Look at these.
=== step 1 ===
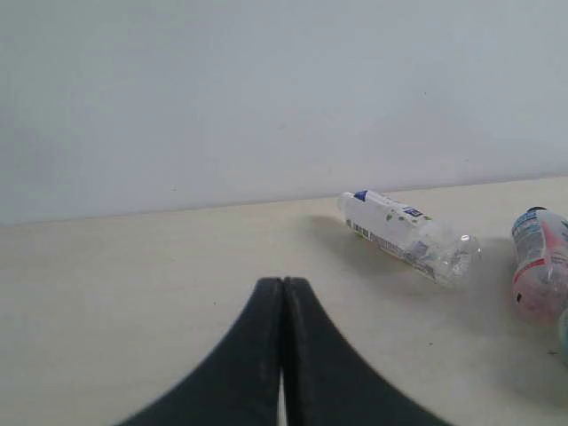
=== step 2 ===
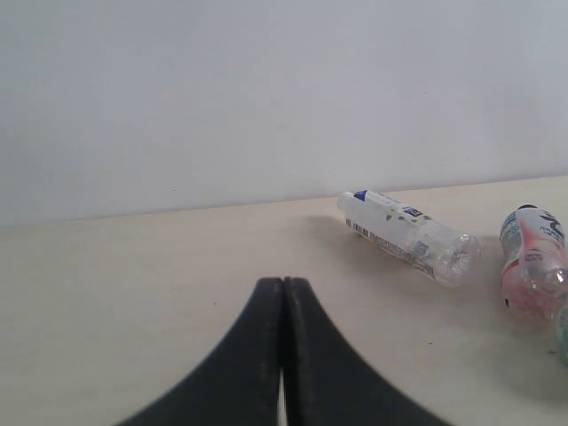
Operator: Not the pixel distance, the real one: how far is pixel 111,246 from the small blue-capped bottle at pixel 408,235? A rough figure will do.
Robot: 39 cm
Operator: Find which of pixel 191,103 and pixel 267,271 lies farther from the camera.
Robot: pixel 191,103
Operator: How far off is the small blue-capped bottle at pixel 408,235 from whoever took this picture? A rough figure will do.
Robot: 51 cm
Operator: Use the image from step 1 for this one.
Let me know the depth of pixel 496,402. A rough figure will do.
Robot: 36 cm
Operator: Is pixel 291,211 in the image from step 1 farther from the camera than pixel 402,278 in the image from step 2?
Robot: yes
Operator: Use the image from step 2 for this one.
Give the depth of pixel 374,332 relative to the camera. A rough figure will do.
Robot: 43 cm
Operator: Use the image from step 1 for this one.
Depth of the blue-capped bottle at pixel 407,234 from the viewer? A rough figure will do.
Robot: 51 cm
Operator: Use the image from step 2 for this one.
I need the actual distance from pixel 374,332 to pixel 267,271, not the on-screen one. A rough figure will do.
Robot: 15 cm
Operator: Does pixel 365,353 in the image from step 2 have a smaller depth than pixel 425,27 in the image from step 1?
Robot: yes
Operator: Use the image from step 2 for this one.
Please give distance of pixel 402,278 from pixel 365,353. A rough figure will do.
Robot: 14 cm
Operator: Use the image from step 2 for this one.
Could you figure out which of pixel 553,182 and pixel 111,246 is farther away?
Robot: pixel 553,182
